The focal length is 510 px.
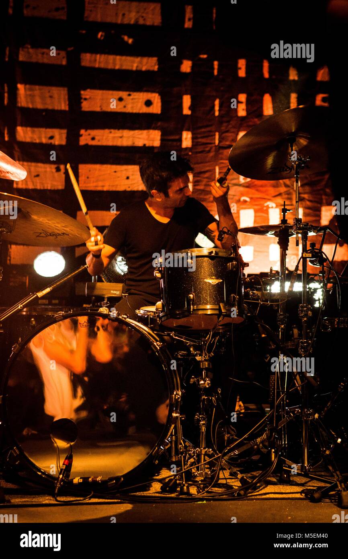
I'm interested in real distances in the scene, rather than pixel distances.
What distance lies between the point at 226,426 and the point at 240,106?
290 cm

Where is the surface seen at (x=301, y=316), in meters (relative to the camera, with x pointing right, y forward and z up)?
(0.75, 3.02, -0.22)

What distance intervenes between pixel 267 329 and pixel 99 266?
3.90 ft

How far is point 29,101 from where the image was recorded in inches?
177

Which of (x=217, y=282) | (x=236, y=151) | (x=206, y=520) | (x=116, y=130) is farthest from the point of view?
(x=116, y=130)

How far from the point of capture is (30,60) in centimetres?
450

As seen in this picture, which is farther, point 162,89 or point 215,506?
point 162,89

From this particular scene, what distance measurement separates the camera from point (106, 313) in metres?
2.82

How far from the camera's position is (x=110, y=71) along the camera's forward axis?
180 inches

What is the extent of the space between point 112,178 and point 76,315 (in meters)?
2.01

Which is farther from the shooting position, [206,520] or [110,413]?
[110,413]

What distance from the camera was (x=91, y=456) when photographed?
277 centimetres

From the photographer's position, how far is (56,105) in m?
4.51

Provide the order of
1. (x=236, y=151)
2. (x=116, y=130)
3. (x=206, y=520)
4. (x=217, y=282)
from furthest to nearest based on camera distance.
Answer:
(x=116, y=130) > (x=236, y=151) > (x=217, y=282) > (x=206, y=520)

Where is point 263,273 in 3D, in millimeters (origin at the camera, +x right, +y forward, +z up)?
(667, 3820, 43)

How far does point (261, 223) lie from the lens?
4.69 meters

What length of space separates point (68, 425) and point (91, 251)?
3.30 ft

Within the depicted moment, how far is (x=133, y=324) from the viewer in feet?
9.33

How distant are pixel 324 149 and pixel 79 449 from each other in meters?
2.38

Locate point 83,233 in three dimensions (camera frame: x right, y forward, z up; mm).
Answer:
(-511, 2916, 263)

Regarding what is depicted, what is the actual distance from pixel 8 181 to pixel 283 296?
8.78ft

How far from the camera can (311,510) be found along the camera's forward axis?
7.75 ft

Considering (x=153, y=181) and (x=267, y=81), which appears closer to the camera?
(x=153, y=181)
